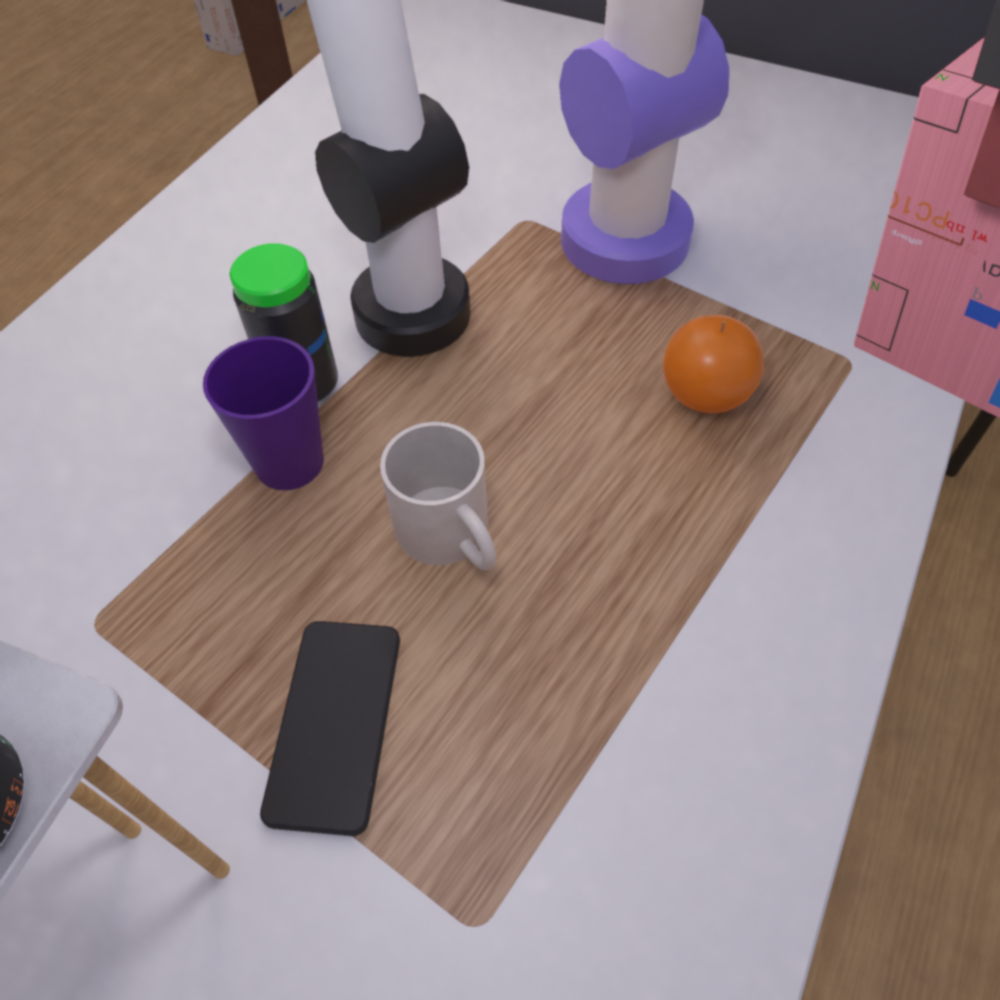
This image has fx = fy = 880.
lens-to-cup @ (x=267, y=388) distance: 68.2 cm
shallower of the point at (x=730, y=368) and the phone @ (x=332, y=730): the phone @ (x=332, y=730)
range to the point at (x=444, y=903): 52.1 cm
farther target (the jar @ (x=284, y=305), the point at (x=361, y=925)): the jar @ (x=284, y=305)
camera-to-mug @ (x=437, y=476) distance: 67.8 cm
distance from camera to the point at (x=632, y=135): 68.7 cm
